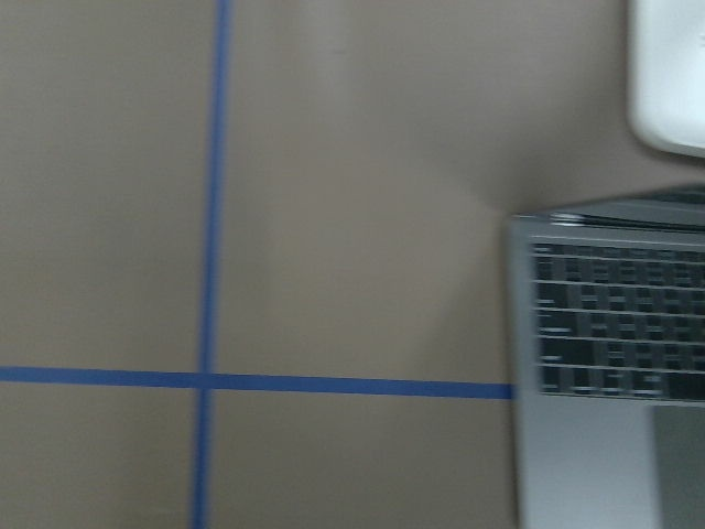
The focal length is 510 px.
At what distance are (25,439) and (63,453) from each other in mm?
28

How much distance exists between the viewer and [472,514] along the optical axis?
1.066 ft

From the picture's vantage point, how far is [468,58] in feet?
1.233

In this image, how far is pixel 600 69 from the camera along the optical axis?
1.219 ft

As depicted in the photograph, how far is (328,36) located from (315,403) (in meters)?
0.267

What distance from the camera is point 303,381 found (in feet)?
1.121

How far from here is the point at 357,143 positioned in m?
0.368

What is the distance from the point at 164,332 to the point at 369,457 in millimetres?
162

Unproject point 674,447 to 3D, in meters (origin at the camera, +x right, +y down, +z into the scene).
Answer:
(0.210, 0.118, 0.331)

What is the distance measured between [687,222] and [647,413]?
0.445 ft

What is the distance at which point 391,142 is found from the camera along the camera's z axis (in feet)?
1.204

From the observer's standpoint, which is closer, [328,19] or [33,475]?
[33,475]

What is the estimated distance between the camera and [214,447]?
1.103 ft

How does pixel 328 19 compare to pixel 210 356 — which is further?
pixel 328 19

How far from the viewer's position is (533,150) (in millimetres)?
363

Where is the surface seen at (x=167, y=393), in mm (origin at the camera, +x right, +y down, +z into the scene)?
(-124, 85, 343)

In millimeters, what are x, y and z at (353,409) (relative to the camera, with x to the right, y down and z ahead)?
(0, 94, 338)

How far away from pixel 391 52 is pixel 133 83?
194 millimetres

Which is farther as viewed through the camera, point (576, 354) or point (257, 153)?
point (257, 153)

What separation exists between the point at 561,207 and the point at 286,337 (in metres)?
0.210

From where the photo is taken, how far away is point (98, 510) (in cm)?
33.2
